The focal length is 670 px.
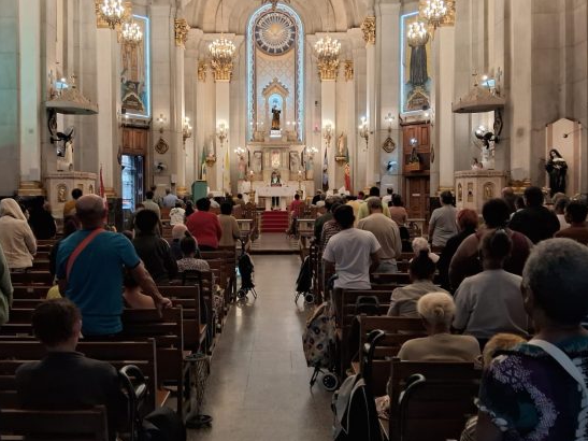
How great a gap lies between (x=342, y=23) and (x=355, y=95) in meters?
4.91

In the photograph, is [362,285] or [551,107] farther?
[551,107]

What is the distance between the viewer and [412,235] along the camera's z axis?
15178mm

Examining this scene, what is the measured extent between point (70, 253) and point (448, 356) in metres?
2.43

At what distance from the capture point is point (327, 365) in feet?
22.0

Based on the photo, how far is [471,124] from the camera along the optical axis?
21.2m

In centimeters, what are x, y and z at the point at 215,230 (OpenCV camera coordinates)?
(-119, 15, 1009)

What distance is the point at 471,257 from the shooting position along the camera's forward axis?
18.2 feet

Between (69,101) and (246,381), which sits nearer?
(246,381)

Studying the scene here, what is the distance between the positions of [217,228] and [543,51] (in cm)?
892

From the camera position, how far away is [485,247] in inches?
167

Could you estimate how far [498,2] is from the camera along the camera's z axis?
16234 millimetres

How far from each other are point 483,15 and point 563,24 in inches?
229

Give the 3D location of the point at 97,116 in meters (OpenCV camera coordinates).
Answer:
(-6.16, -3.25, 20.72)

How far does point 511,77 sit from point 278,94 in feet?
79.3

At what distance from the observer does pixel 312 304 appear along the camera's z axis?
1119 centimetres

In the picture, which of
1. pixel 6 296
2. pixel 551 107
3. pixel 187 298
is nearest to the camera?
pixel 6 296

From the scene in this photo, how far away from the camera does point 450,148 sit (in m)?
21.8

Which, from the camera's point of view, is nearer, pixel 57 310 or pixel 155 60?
pixel 57 310

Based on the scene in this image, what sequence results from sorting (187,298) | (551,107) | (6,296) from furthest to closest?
(551,107) → (187,298) → (6,296)

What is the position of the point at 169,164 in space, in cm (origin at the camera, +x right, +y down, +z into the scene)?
(-486, -220, 2595)

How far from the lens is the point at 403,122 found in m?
25.5

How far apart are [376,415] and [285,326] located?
583 cm
